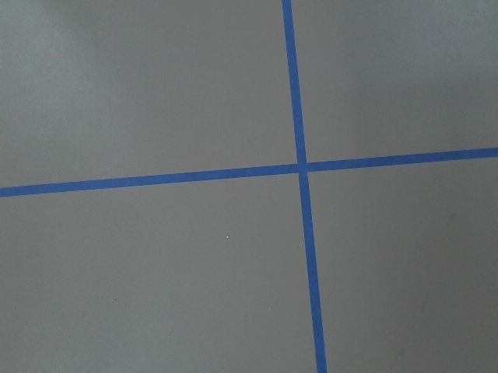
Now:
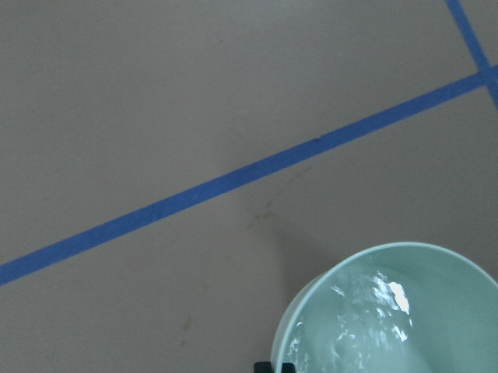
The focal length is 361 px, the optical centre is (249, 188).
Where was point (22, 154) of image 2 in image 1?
[392, 108]
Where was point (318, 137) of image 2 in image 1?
out of view
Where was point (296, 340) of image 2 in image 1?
out of view
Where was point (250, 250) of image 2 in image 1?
[492, 192]
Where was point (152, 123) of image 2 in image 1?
[459, 110]
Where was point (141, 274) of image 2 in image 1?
[433, 185]
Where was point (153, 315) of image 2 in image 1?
[433, 207]
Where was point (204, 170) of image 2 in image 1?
[479, 142]
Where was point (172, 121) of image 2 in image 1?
[470, 112]
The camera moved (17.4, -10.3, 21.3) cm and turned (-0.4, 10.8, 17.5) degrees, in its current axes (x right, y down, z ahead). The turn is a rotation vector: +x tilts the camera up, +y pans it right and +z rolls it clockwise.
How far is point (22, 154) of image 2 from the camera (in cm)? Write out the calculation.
In image 1: (392, 108)
Lens distortion: small
With the camera's turn undone = (392, 108) rotated by (0.4, -10.8, -17.5) degrees = (290, 82)
Parallax in x = 290 - 22 = 268 px
Pixels from centre = 290 - 249 = 41 px
Depth = (focal length * move right - pixels from centre * move ahead) / parallax = (361 * 17.4 - 41 * 21.3) / 268 = (6281.4 - 873.3) / 268 = 5408.1 / 268 = 20.2 cm
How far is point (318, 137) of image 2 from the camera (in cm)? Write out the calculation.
In image 1: out of view, so can't triangulate
Depth: about 22.7 cm
